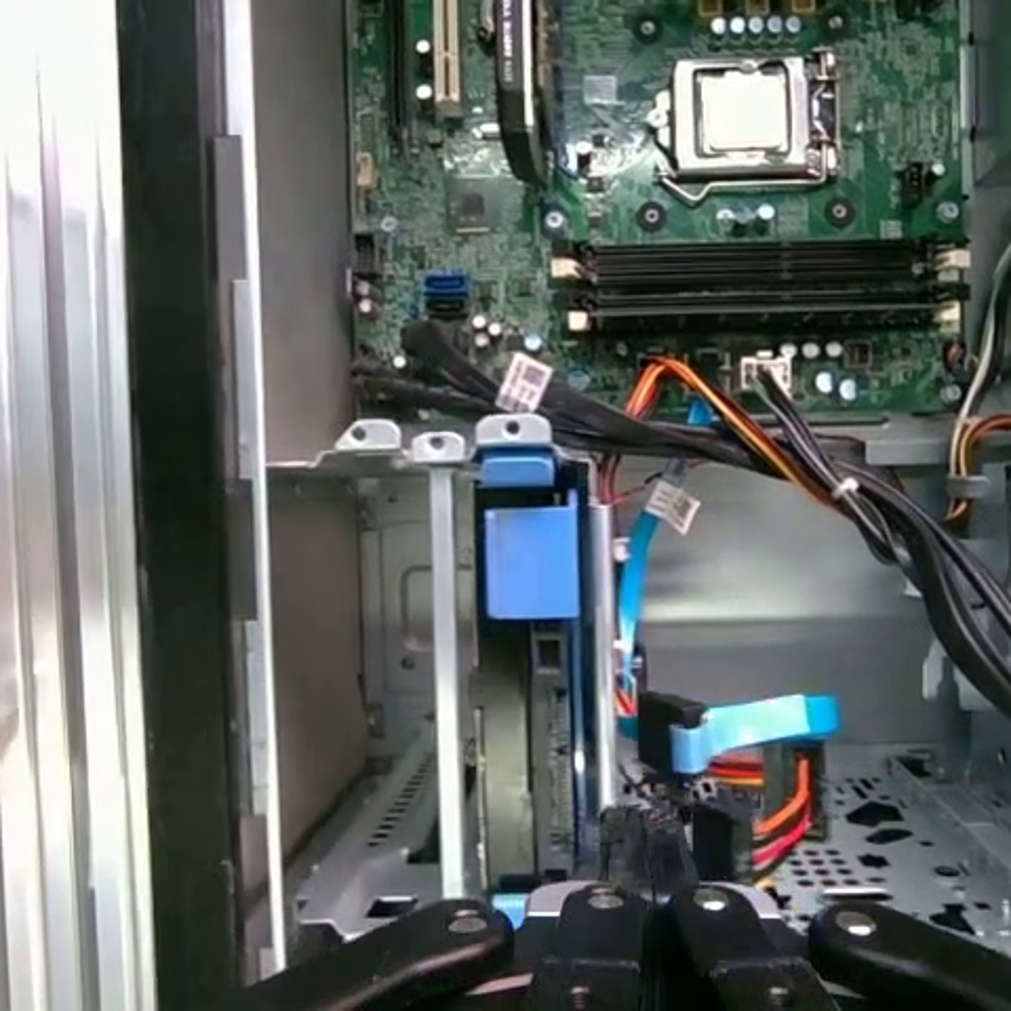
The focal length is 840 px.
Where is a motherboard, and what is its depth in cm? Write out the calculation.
Location: (603, 184)
Opposite edges: (354, 208), (963, 208)
Apparent size = 963 - 354 = 609 px
True size ~ 24.2 cm
Depth = focal length * true size / apparent size = 840 * 24.2 / 609 = 33.4 cm
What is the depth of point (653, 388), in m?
0.297
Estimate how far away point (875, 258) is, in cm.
32.5
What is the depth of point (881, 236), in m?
0.330
